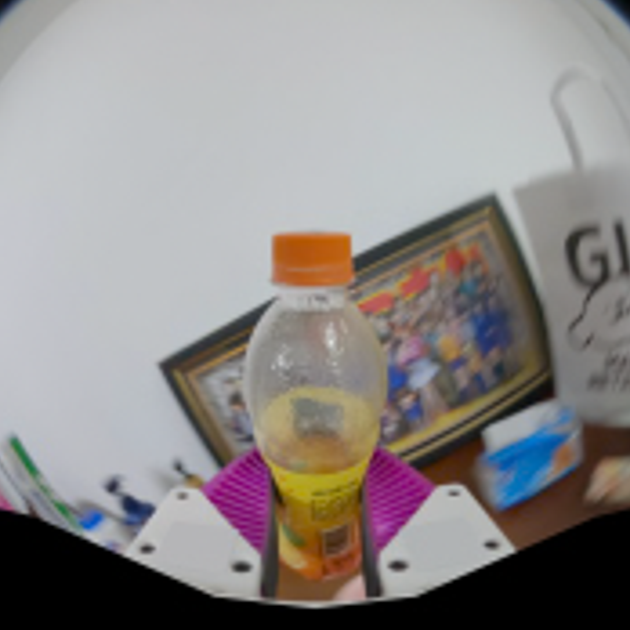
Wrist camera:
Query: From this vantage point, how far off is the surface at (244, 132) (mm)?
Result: Its depth is about 472 millimetres.
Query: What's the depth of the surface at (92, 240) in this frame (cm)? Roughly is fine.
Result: It's 51 centimetres away.
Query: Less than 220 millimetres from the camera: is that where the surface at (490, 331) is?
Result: no
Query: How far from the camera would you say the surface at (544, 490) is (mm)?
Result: 274 millimetres or so.
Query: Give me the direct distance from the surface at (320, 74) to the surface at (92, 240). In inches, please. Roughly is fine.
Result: About 21 inches, straight-line.
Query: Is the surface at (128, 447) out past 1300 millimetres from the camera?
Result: no
